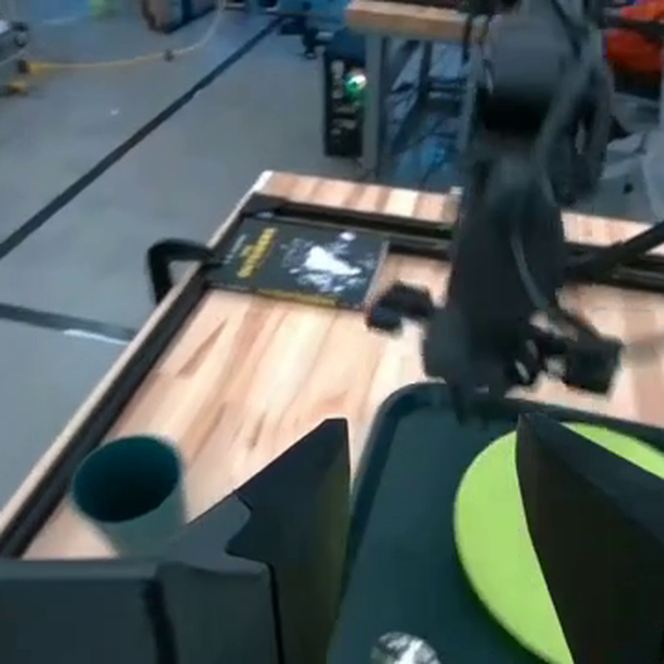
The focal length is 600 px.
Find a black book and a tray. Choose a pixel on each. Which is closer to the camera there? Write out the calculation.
Black book: pixel (290, 260), depth: about 80.9 cm
Tray: pixel (410, 596), depth: about 49.2 cm
Compare the depths: 49.2 < 80.9
Answer: tray
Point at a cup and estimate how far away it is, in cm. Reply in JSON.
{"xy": [126, 482], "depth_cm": 48.5}
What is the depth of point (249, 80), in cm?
363.7
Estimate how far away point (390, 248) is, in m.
0.862
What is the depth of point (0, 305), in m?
2.020
